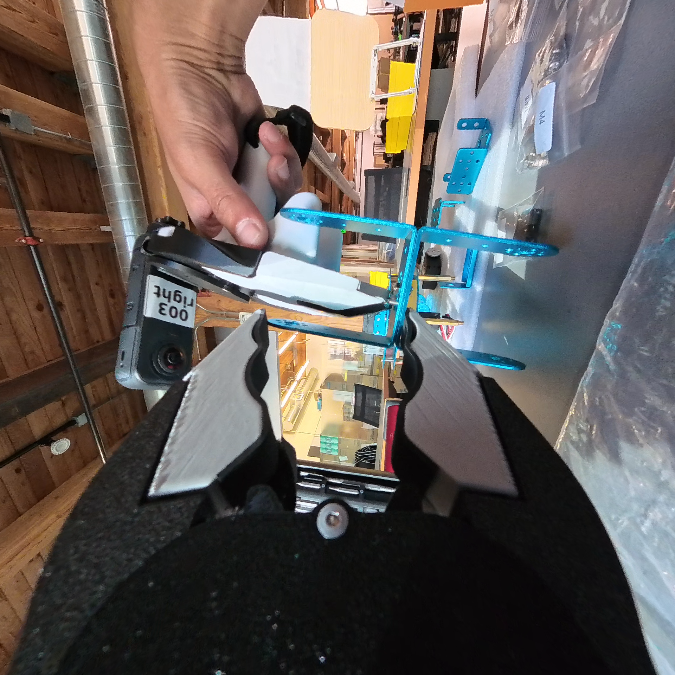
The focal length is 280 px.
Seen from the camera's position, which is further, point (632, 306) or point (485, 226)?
point (485, 226)

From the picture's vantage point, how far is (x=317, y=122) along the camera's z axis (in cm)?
103.9

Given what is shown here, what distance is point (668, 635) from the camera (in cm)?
8.1

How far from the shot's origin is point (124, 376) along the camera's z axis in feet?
0.598

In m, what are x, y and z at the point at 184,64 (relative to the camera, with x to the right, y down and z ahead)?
(-0.089, -0.159, 0.165)

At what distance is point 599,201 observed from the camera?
0.119 m

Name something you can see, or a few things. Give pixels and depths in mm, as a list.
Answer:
- blue metal U-bracket [404, 281]: 134 mm
- grey table [584, 292]: 124 mm
- small silver screw [393, 302]: 142 mm

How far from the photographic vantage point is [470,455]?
6.7cm

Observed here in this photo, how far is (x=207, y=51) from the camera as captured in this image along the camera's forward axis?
16.6 centimetres

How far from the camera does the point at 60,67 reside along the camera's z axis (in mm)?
2086

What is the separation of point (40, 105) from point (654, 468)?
3.148 metres

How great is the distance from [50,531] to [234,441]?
3337 mm

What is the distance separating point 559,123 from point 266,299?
0.192 metres

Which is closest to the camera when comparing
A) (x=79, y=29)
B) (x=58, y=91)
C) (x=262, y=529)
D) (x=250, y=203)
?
(x=262, y=529)

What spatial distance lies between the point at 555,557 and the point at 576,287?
0.403 feet

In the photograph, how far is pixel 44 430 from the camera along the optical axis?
2.327 meters

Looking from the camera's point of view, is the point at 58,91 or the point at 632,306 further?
the point at 58,91

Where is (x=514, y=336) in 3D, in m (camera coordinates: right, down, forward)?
(0.114, 0.000, 0.183)
